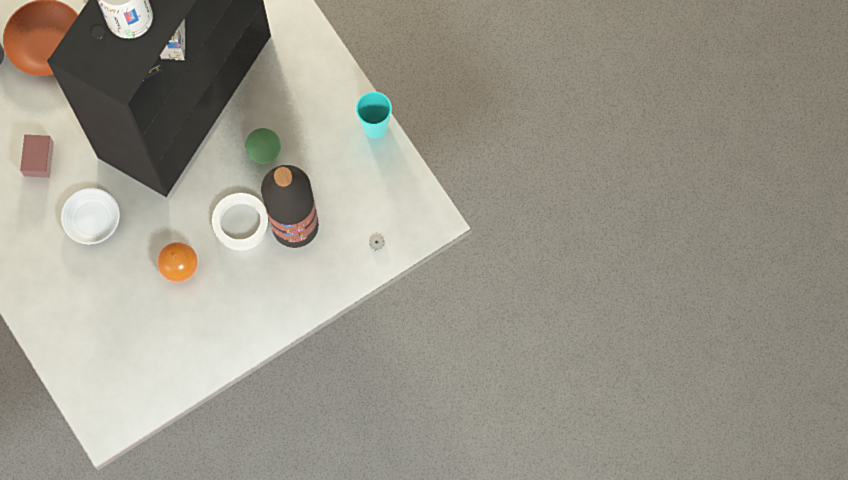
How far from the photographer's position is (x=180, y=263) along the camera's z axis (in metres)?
3.792

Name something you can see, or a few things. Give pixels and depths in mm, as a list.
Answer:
- cup [374, 113]: 3920 mm

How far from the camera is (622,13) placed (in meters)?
4.652

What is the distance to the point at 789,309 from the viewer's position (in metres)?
4.468

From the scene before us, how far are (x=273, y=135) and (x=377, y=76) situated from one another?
2.588 feet

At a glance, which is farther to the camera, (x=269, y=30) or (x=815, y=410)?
(x=815, y=410)

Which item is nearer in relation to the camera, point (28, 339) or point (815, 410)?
point (28, 339)

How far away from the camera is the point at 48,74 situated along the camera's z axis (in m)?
3.930

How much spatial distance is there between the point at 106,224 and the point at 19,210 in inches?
6.56

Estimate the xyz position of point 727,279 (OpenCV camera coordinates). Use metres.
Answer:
(0.651, 0.085, 4.487)

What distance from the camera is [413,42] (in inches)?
182.59

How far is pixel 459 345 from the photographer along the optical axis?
4454 millimetres

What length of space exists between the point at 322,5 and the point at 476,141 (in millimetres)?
468

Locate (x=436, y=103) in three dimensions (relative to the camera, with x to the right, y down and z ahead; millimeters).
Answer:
(27, -300, 4599)

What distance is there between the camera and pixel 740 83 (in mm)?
4605

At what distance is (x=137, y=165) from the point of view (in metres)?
3.774

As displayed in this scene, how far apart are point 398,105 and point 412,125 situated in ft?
0.183
